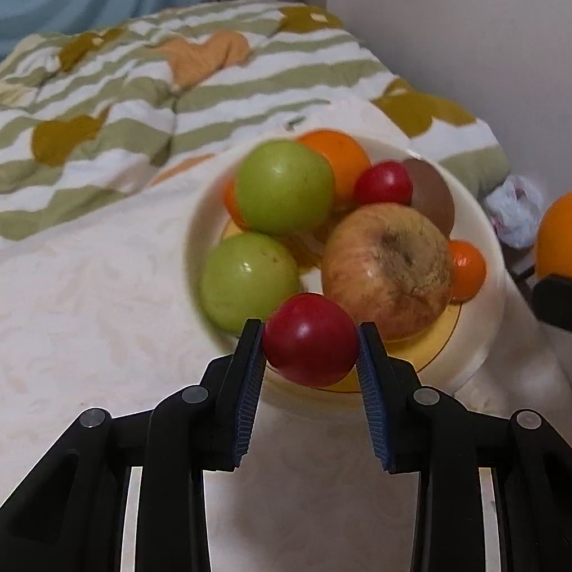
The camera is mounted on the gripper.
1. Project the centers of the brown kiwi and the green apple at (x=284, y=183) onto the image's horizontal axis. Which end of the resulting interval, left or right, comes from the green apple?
Left.
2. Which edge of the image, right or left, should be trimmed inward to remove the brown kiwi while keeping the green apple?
Right.
